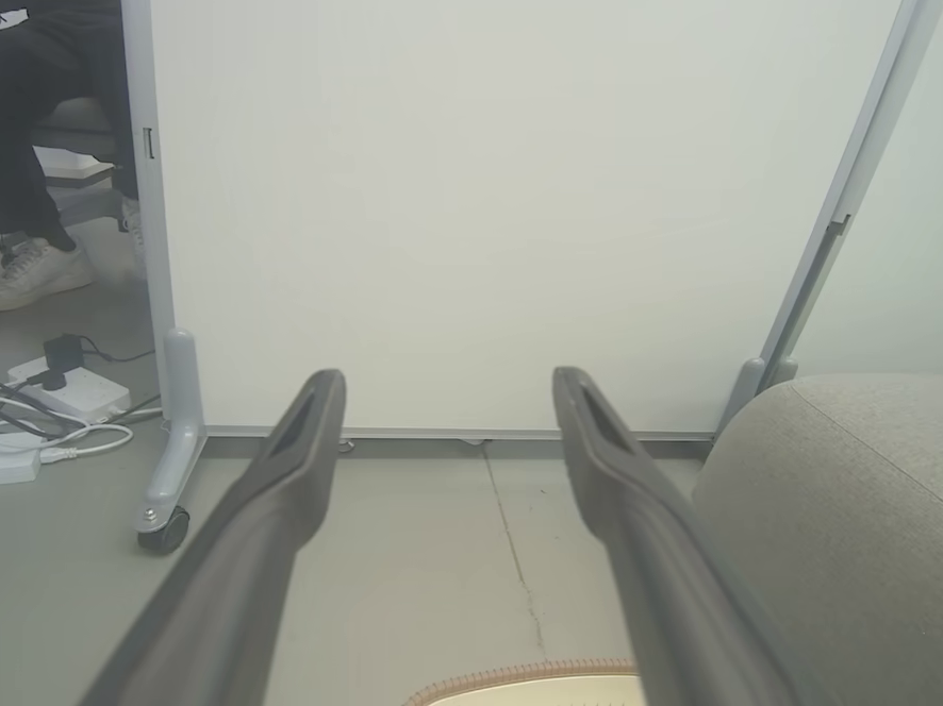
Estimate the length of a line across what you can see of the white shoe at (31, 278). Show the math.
True size: about 13.7 cm
Endpoints: (20, 245), (38, 298)
Apparent size = sqrt((38 - 20)^2 + (298 - 245)^2) = 56 px
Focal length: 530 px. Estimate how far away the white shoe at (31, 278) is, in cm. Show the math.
Depth = focal length * true size / apparent size = 530 * 13.7 / 56 = 129.7 cm
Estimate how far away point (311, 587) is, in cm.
63.6
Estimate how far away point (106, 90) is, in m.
1.155
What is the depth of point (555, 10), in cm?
60.5
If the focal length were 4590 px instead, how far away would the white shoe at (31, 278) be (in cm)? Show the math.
Depth = focal length * true size / apparent size = 4590 * 13.7 / 56 = 1122.9 cm
